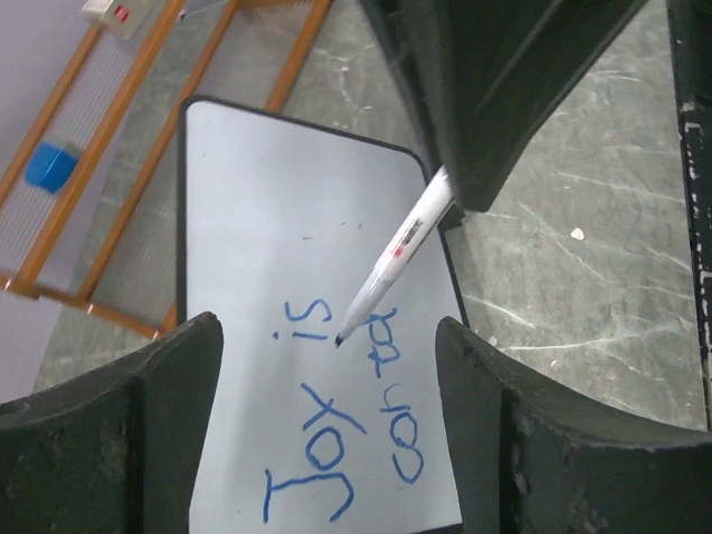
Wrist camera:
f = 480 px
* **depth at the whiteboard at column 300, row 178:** 35 centimetres
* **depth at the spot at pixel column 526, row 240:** 39 centimetres
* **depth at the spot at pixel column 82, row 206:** 67 centimetres
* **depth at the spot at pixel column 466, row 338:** 12 centimetres
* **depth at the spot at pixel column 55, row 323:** 63 centimetres
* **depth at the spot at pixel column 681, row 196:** 35 centimetres
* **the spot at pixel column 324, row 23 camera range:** 61 centimetres
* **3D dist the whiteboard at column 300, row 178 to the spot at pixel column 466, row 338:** 25 centimetres
